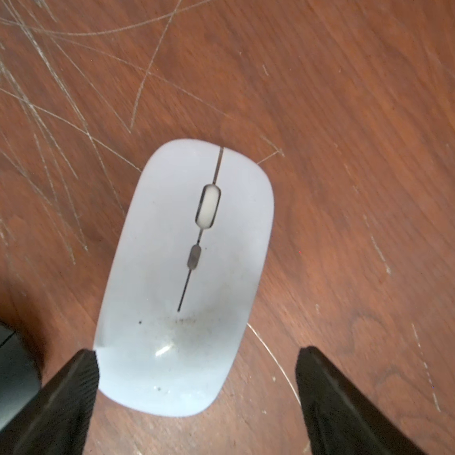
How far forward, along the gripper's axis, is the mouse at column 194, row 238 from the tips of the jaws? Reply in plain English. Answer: Around 0.026m forward.
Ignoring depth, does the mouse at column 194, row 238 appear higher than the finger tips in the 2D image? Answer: Yes.
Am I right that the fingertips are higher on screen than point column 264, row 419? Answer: Yes.
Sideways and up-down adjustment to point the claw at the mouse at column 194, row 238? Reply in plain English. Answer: It needs 0.003m to the left and 0.033m up.
